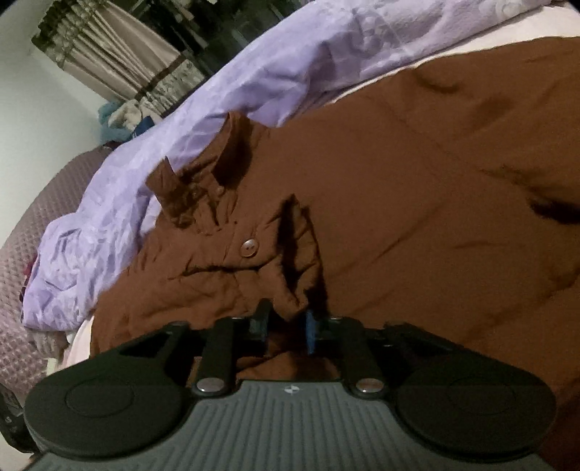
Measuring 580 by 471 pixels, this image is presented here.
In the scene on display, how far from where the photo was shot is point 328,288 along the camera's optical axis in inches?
5.69

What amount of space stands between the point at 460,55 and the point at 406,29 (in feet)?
0.431

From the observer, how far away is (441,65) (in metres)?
0.162

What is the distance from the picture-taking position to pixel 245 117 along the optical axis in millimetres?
333

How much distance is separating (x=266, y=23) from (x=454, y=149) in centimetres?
343.4

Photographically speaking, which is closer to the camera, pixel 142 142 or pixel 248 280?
pixel 248 280

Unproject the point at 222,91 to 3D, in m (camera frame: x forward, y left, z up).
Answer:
(0.409, 0.121, 0.269)

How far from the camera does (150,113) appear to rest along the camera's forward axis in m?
1.839

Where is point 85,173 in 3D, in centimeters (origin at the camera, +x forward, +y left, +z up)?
(141.4, 142.1, 49.0)

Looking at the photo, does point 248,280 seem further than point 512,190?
Yes

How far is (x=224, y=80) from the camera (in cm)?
45.6

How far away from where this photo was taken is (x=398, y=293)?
0.117 m

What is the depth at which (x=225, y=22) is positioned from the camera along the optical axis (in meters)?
2.250

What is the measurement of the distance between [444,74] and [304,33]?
0.316 m

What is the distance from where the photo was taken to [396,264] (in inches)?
4.96

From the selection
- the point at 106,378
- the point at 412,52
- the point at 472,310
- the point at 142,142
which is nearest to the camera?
the point at 106,378

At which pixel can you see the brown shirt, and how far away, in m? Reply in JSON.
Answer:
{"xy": [398, 203], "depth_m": 0.143}

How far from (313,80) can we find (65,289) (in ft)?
2.831
